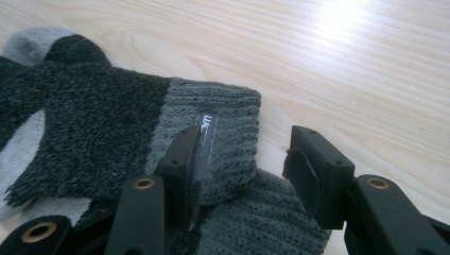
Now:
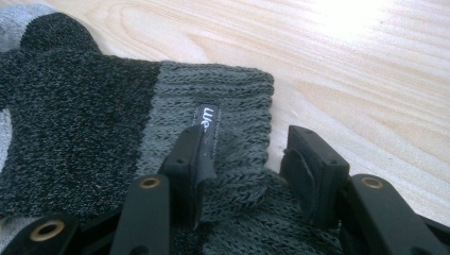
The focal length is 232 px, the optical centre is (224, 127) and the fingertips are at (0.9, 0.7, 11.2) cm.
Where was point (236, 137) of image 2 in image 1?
[231, 136]
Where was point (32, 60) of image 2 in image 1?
[63, 70]
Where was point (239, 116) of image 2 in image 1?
[233, 120]
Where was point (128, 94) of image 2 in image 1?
[143, 101]
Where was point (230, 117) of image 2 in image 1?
[226, 121]
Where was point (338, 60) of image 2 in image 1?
[311, 83]
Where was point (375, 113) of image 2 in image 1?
[339, 125]
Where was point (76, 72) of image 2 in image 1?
[102, 81]
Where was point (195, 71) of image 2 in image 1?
[198, 86]
